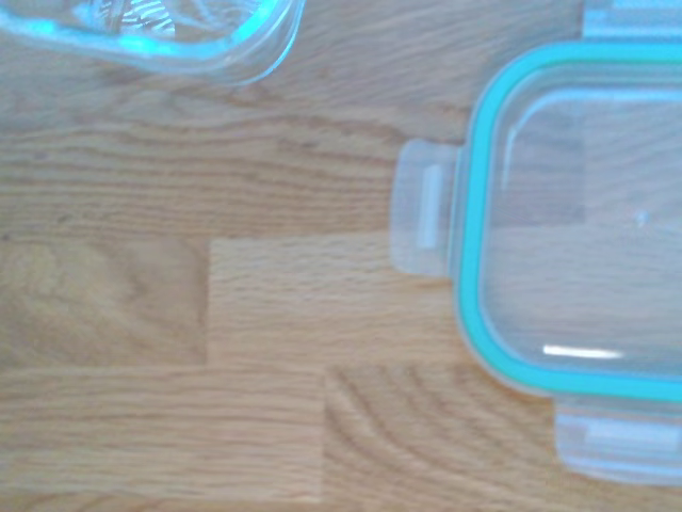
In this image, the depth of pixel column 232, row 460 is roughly 25 cm.
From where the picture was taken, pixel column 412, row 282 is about 25 cm away.
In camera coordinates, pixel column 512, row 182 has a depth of 25 cm.
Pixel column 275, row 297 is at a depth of 26 cm.
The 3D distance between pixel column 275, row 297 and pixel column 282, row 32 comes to 11 cm.
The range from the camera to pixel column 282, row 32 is 27 cm.
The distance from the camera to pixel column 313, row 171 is 26 cm.
